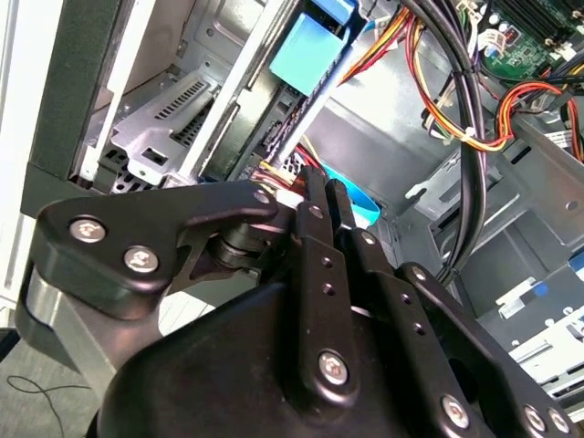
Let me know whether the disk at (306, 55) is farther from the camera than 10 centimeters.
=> Yes.
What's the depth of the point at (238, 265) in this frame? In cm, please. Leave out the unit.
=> 11.1
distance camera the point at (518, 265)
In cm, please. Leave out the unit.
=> 24.7
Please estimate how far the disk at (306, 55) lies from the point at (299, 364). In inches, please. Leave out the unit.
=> 4.9
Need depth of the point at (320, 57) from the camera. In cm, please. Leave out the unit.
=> 14.7
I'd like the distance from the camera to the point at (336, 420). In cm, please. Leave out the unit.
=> 6.2
